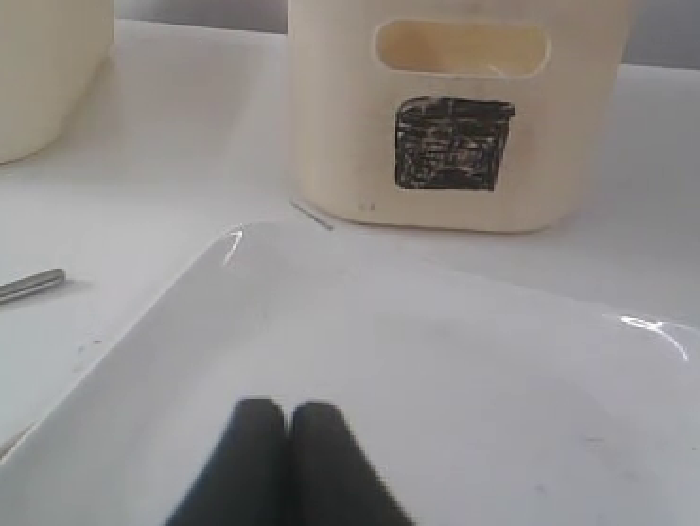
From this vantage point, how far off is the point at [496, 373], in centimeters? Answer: 40.8 centimeters
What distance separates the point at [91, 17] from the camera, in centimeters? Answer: 63.4 centimeters
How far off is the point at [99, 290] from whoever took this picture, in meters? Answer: 0.452 meters
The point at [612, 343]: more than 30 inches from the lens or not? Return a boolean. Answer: false
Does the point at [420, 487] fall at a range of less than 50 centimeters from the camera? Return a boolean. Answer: true
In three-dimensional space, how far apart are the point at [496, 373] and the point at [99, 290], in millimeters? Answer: 193 millimeters
